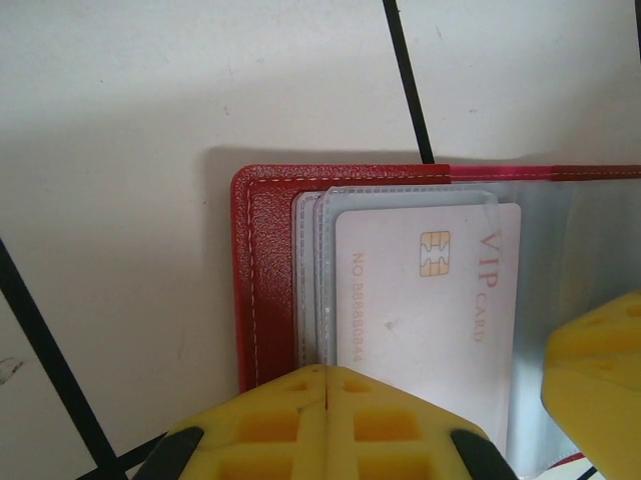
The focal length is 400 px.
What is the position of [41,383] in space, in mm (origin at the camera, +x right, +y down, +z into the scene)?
(-56, 28, 79)

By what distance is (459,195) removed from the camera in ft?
0.332

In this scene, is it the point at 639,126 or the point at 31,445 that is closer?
the point at 31,445

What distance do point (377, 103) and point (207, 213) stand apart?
51 millimetres

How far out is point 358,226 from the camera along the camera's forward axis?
9.0 centimetres

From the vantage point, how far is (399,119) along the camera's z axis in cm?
10.3

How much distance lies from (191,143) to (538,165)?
105mm

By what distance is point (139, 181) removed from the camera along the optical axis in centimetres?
8.2

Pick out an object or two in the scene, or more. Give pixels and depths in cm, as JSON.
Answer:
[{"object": "open red book-style card holder", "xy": [268, 270], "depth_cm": 8.8}]

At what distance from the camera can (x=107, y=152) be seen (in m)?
0.079

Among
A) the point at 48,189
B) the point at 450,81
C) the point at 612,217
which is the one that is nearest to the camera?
the point at 48,189

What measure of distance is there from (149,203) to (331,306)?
4.5cm

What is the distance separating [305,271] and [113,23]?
0.208ft

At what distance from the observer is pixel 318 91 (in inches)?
3.71

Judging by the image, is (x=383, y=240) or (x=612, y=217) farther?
(x=612, y=217)

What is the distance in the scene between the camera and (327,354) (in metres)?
0.093

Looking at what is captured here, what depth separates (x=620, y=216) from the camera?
132 millimetres

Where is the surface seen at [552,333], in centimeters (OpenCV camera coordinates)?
(7.1, 2.8, 11.9)
